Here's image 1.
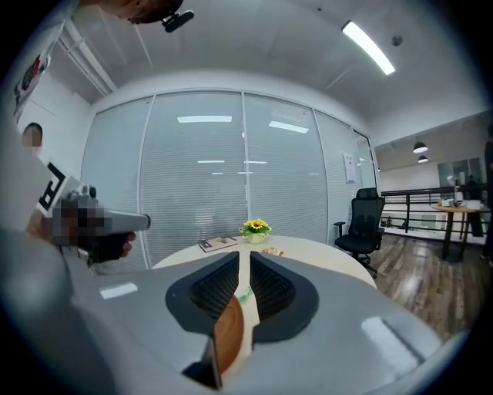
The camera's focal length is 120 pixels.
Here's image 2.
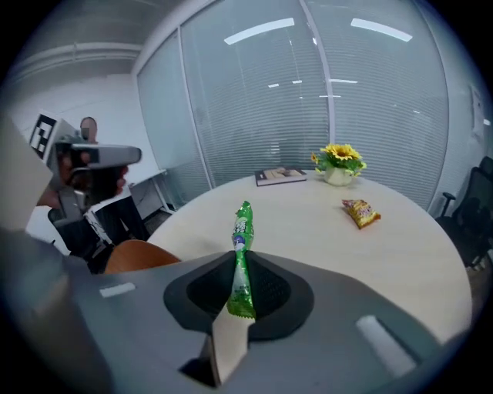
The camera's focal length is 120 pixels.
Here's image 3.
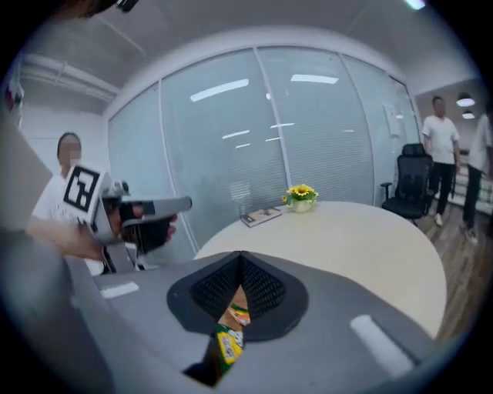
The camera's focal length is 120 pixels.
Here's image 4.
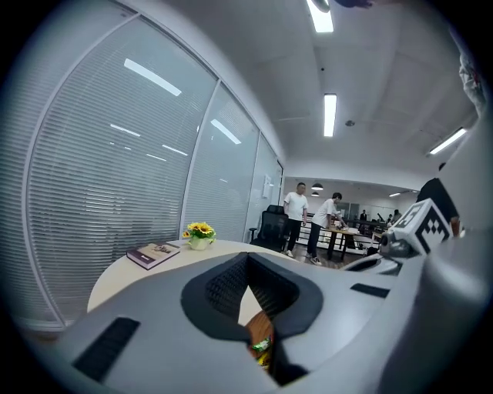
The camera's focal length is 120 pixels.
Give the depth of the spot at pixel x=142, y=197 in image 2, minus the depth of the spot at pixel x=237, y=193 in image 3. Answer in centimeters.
40.2 cm
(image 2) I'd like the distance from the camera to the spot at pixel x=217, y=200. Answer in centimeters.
47.7 cm
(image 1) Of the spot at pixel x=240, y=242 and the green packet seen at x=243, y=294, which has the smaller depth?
The green packet seen at x=243, y=294
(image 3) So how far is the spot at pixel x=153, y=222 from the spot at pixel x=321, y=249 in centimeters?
49.0 cm
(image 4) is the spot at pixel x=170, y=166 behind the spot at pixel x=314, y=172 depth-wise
No
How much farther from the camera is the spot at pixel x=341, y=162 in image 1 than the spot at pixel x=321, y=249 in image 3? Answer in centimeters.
108.7 cm
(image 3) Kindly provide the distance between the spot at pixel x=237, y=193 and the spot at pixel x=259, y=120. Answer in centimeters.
67.6 cm
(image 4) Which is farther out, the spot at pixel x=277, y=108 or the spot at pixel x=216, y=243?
The spot at pixel x=277, y=108
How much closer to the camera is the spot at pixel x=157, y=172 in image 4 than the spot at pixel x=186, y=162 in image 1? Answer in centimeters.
34.7 cm
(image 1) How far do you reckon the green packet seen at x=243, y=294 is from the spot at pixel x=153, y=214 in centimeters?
108.8 cm
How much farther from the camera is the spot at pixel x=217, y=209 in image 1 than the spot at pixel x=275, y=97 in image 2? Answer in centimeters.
46.8 cm
